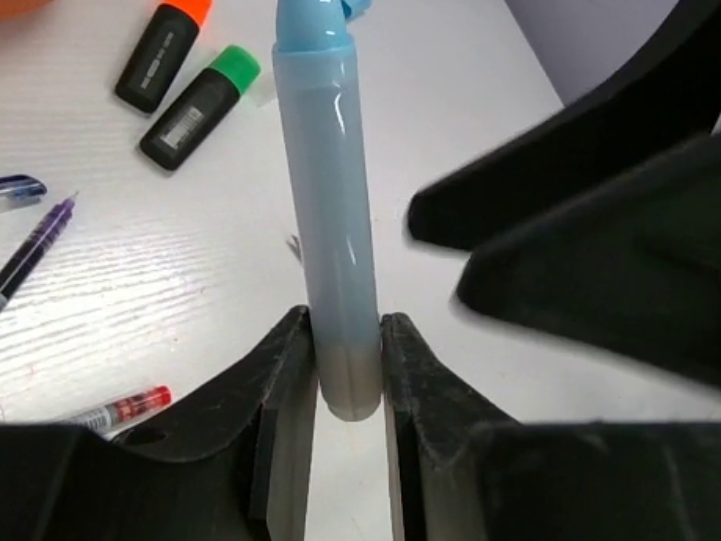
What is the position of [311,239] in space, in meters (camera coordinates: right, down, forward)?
(-0.009, -0.006, 0.111)

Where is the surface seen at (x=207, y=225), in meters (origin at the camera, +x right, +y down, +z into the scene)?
(-0.083, -0.025, 0.335)

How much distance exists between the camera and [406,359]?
0.351ft

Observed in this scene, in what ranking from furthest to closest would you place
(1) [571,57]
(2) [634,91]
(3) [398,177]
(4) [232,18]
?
(1) [571,57] → (3) [398,177] → (4) [232,18] → (2) [634,91]

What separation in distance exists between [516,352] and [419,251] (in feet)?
0.355

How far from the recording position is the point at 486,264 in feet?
0.364

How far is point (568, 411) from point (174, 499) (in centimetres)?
47.1

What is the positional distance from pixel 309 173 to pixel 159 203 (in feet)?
0.783

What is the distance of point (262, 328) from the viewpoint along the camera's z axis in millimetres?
330

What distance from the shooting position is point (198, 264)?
322 millimetres

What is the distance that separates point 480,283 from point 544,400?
376 mm

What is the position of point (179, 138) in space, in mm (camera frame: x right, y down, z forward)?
(-98, -71, 332)

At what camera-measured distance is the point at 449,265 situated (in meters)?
0.451

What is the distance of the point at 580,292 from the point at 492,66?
1.883 ft

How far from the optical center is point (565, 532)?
31 mm

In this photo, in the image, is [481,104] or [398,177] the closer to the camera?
[398,177]

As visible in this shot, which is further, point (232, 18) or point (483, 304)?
point (232, 18)

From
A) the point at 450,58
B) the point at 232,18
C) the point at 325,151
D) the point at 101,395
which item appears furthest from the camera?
the point at 450,58

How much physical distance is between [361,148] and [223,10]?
1.169 feet

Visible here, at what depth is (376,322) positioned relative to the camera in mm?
123

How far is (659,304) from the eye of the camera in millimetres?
115

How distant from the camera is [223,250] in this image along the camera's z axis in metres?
0.335

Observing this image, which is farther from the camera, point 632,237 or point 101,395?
point 101,395
